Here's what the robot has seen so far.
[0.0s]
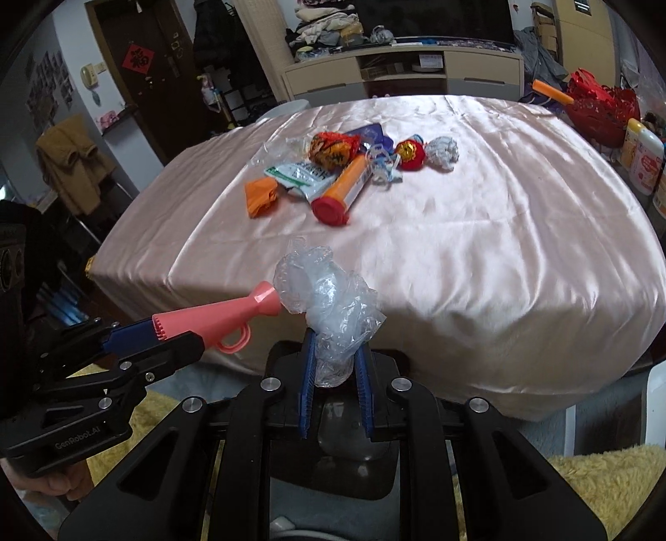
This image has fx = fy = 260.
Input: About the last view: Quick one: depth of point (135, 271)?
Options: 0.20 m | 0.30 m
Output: 0.30 m
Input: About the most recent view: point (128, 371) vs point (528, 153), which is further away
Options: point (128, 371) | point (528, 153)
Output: point (528, 153)
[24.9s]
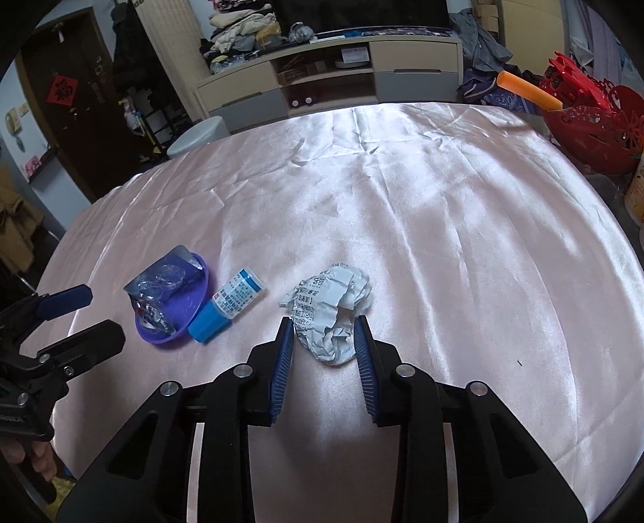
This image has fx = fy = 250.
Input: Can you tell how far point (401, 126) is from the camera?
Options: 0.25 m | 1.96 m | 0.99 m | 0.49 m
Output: 0.25 m
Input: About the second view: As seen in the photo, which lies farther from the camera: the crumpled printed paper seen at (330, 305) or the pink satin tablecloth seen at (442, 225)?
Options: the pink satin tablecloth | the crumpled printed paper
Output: the pink satin tablecloth
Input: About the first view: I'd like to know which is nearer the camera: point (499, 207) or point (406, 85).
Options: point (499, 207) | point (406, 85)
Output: point (499, 207)
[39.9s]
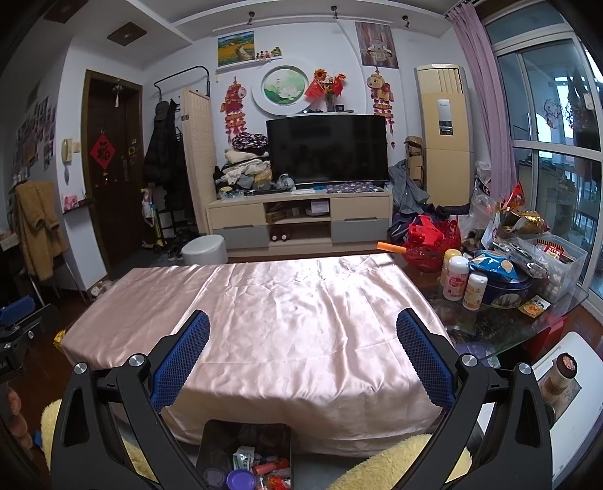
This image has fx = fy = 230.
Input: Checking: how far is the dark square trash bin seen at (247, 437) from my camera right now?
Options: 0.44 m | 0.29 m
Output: 0.44 m
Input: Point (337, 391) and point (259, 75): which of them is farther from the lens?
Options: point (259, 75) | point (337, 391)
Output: point (259, 75)
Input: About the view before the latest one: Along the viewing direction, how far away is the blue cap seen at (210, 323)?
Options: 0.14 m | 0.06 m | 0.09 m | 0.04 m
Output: 0.14 m
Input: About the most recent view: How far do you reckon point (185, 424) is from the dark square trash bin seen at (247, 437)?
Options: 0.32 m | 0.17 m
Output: 0.17 m
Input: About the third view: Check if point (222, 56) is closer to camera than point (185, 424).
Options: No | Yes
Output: No
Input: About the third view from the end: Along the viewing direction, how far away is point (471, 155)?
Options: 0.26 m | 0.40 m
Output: 0.26 m
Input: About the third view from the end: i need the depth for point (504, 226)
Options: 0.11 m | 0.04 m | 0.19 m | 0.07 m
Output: 0.19 m
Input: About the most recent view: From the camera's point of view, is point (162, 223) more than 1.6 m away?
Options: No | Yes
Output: Yes
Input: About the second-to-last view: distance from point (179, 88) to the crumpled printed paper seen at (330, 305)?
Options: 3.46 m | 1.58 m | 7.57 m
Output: 1.58 m
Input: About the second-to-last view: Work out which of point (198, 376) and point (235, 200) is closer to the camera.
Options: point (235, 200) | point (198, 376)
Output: point (198, 376)
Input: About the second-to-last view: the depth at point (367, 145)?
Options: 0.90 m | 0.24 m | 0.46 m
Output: 0.24 m
